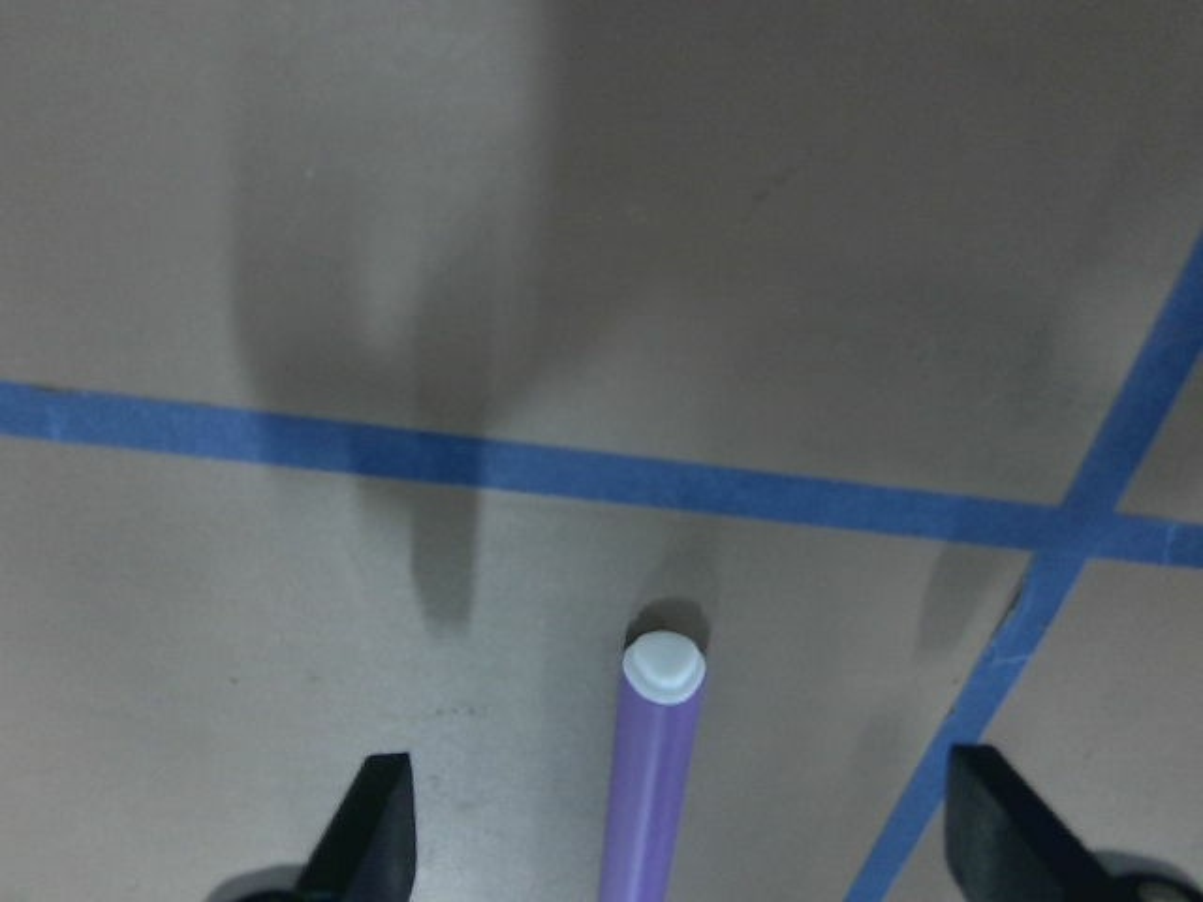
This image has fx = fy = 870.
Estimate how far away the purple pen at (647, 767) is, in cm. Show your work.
Physical size ≈ 1.5 cm
Edge pixels: (613, 764), (686, 772)
Size in pixels = √((686 − 613)² + (772 − 764)²) = 73 px
Depth = focal length × physical size ÷ size in pixels = 870 × 1.5 ÷ 73 = 17.9 cm
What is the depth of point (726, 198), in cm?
13.0
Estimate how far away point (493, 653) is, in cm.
17.8
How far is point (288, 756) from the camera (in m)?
0.194
